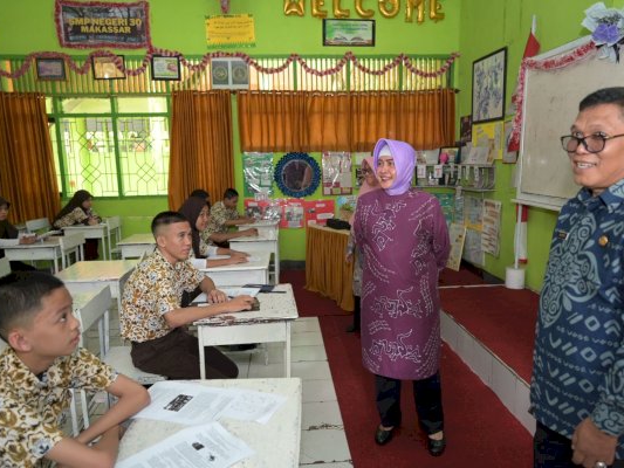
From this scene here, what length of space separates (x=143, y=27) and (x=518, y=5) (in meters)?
4.26

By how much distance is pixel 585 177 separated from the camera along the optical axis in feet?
3.57

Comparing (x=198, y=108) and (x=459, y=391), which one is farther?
(x=198, y=108)

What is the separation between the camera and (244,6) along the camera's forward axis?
5.73m

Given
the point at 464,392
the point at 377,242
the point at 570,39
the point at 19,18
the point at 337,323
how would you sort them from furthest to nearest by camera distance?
the point at 19,18
the point at 337,323
the point at 570,39
the point at 464,392
the point at 377,242

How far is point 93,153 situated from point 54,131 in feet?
1.69

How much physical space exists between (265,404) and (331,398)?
1.54m

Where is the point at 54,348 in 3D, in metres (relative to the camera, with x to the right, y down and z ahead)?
(-0.68, 0.30, 1.23)

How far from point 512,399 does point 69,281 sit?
2823 mm

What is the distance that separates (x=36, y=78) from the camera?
5709 mm

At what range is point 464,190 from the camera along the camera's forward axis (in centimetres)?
540

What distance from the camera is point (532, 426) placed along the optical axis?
2.38 meters

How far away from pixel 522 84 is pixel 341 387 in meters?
2.88

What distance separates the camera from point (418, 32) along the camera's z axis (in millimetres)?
5880

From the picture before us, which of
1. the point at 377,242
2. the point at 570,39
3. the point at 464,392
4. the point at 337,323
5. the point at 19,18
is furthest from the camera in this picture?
the point at 19,18

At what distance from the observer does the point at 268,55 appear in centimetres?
583

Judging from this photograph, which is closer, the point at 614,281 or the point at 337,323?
the point at 614,281

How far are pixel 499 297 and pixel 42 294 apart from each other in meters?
3.45

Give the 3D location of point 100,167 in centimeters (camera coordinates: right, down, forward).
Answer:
(-276, -86, 608)

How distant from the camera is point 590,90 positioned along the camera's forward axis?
3061 mm

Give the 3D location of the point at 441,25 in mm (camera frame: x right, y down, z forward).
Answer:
(1650, -2651, 5840)

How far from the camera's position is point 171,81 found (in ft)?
19.1

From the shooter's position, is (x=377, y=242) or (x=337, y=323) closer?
(x=377, y=242)
